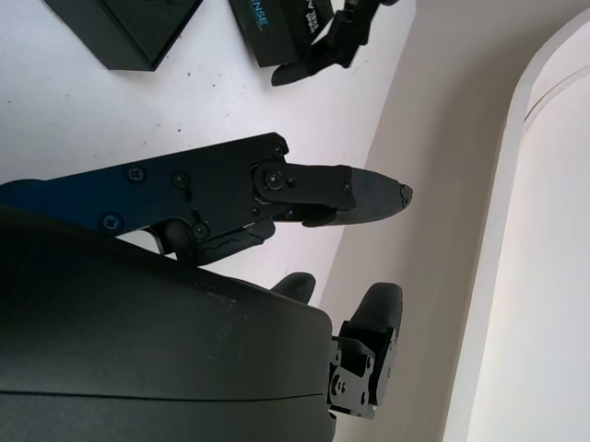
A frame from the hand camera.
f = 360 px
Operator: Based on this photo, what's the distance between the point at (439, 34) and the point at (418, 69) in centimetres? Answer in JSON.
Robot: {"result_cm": 8.4}
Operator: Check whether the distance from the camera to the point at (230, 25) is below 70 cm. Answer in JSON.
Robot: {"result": true}
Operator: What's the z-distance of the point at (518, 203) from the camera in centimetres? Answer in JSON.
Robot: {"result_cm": 56.4}
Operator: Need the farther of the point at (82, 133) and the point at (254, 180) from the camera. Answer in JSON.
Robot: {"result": "point at (82, 133)"}
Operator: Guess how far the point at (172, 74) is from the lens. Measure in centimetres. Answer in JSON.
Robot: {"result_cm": 25.7}
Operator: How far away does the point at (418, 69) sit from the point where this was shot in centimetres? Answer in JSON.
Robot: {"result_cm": 63.8}
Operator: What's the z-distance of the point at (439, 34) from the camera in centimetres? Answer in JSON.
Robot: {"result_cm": 65.2}
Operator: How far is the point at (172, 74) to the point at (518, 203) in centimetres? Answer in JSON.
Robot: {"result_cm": 53.5}
